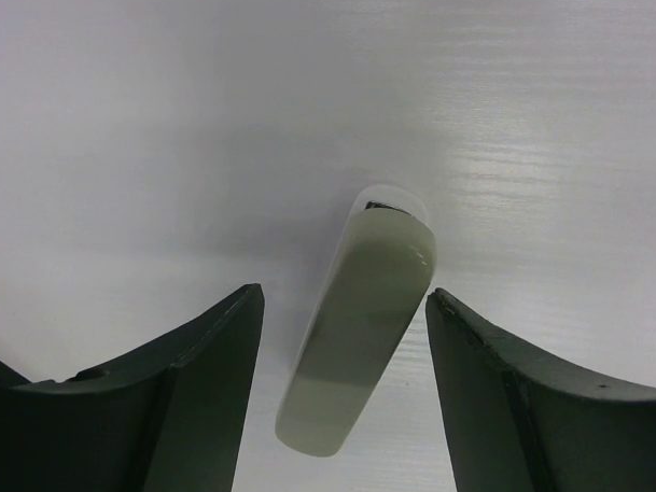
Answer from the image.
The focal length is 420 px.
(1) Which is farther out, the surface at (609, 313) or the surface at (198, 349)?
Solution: surface at (609, 313)
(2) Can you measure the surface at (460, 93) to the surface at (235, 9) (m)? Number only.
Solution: 0.086
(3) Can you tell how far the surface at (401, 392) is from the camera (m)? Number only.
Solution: 0.190
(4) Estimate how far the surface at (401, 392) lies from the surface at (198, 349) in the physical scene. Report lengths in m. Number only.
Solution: 0.125
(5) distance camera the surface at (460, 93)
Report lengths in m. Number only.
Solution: 0.150
